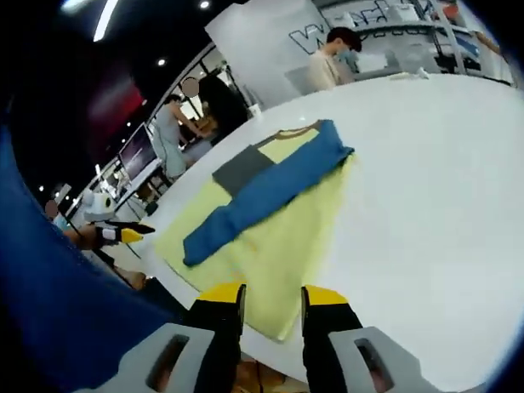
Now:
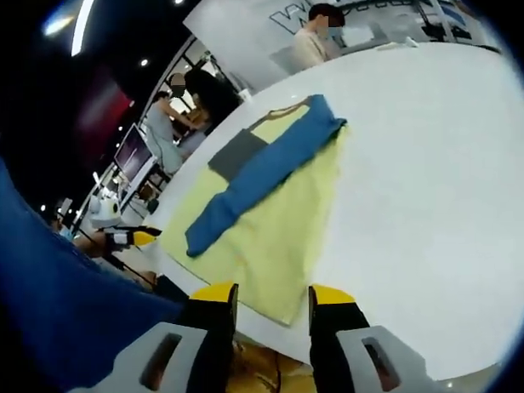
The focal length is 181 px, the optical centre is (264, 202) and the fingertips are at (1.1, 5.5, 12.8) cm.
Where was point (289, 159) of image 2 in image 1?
[295, 182]
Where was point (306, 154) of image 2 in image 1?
[312, 179]
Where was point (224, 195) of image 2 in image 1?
[226, 208]
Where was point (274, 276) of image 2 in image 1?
[271, 294]
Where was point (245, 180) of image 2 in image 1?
[249, 197]
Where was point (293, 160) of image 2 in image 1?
[299, 183]
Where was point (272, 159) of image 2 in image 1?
[278, 179]
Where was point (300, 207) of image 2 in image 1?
[302, 230]
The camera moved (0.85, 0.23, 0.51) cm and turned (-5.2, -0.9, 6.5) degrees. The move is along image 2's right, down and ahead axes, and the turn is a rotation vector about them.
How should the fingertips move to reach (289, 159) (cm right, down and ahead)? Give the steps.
Match in image 1: (295, 182)
Lens distortion: small
With the camera's turn undone = (295, 182) rotated by (5.2, 0.9, -6.5) degrees = (295, 161)
Parallax in x = 295 − 289 = 6 px, too small to triangulate
Estimated depth ≈ 24.2 cm
Right of the camera ≈ 3.5 cm
Down from the camera ≈ -6.0 cm
From the fingertips = (right, down, depth) − fingertips = (3.5, -6.0, 24.2) − (1.1, 5.5, 12.8) = (2.4, -11.5, 11.4) cm
Between the fingers? no
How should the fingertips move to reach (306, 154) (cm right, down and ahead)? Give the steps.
Match in image 1: (312, 179)
Lens distortion: small
With the camera's turn undone = (312, 179) rotated by (5.2, 0.9, -6.5) degrees = (312, 156)
Parallax in x = 312 − 306 = 6 px, too small to triangulate
Estimated depth ≈ 22.3 cm
Right of the camera ≈ 5.5 cm
Down from the camera ≈ -6.3 cm
From the fingertips = (right, down, depth) − fingertips = (5.5, -6.3, 22.3) − (1.1, 5.5, 12.8) = (4.4, -11.8, 9.5) cm
Between the fingers? no
